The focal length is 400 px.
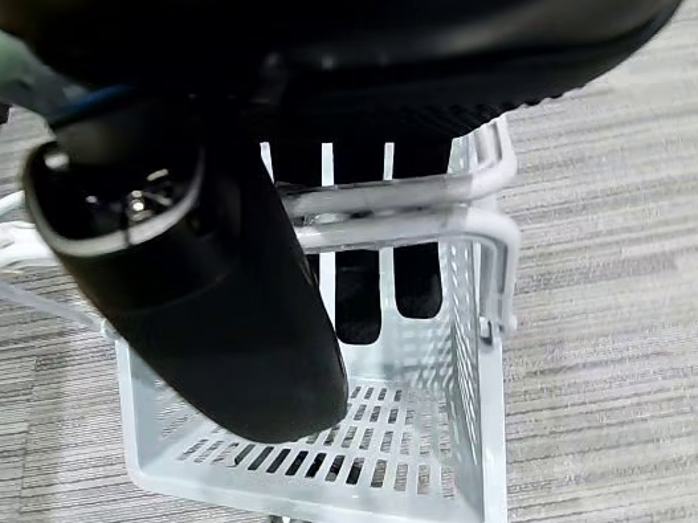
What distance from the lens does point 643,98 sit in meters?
0.80

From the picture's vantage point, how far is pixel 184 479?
29.0cm

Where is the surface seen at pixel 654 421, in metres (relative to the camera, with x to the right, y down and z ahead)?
(0.429, 0.225, 0.572)

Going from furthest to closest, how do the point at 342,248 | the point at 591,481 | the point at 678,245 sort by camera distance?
the point at 678,245 → the point at 591,481 → the point at 342,248

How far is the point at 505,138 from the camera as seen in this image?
15.4cm

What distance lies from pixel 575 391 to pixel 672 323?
0.19 m

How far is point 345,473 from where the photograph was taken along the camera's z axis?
31.2 centimetres

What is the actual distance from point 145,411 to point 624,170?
83.5 cm

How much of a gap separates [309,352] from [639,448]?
2.226ft

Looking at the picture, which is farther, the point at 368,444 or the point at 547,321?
the point at 547,321

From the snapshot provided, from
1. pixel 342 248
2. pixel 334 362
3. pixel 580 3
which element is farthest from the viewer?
pixel 342 248

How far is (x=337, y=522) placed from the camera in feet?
0.89

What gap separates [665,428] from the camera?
567mm

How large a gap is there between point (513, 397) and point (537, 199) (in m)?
0.35

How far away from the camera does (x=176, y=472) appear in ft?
0.97

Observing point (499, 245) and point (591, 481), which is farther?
point (591, 481)

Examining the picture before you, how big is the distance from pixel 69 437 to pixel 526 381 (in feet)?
2.35

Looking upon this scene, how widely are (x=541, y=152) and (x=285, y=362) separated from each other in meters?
0.82

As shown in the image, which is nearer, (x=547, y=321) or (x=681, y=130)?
(x=547, y=321)

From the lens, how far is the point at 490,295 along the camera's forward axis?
183 mm

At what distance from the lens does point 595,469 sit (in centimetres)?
55.2

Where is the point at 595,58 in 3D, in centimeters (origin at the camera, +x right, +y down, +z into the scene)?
(3.2, -2.7, 5.4)

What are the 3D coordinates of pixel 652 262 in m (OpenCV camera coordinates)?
(0.490, 0.002, 0.665)
